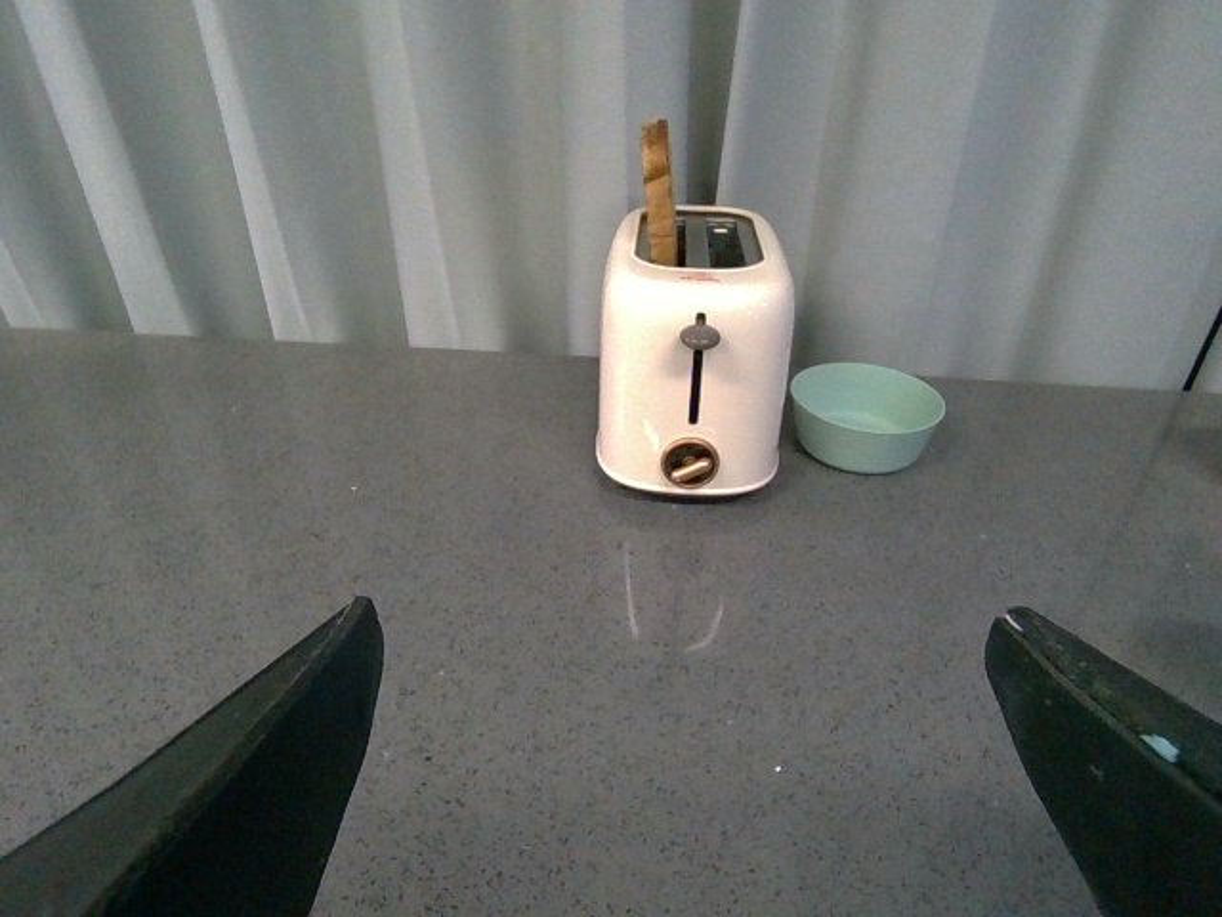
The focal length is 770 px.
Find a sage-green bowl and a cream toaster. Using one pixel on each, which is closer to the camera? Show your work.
Sage-green bowl: at (854, 402), depth ≈ 67.0 cm
Cream toaster: at (697, 333), depth ≈ 45.7 cm
Depths: 45.7 < 67.0
Answer: cream toaster
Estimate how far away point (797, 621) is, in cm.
45.3
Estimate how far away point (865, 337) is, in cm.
73.6
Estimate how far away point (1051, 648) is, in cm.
8.8
